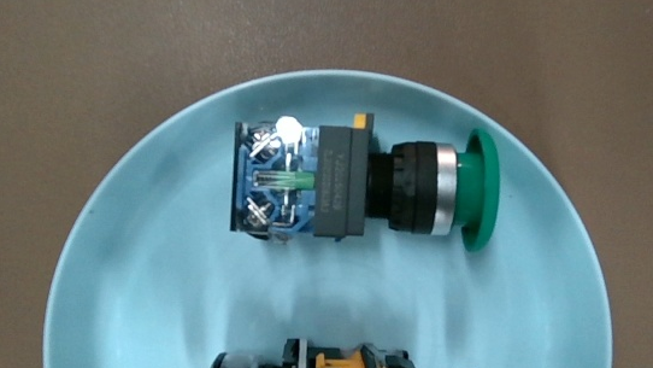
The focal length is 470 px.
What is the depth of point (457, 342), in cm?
16.9
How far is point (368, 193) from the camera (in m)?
0.140
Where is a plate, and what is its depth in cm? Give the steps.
Pixel: (158, 290)
Edge pixels: (53, 280), (603, 280)
Apparent size = 603 − 53 = 550 px
Real size ≈ 17.6 cm
Depth = focal length × real size ÷ apparent size = 470 × 17.6 ÷ 550 = 15.0 cm
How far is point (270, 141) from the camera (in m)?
0.138
